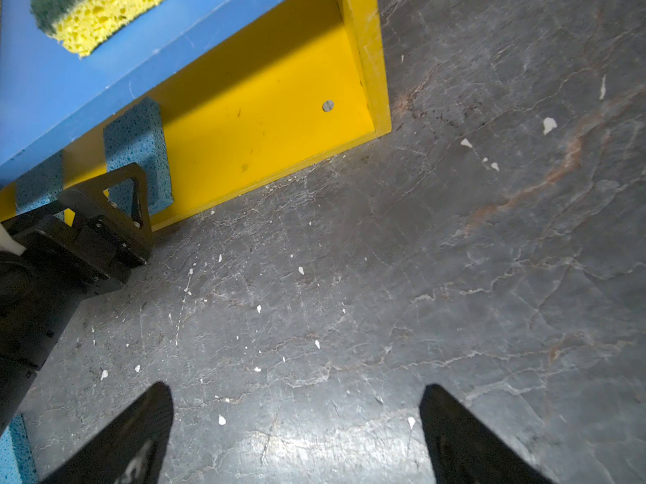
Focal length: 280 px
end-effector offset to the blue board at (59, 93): 5.1 inches to the left / 3.4 inches up / 3.9 inches forward
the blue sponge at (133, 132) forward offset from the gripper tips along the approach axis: 9.8 inches
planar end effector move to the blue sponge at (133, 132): 7.2 inches to the left / 2.0 inches up
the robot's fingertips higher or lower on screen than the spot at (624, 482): higher
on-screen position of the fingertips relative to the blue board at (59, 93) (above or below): below
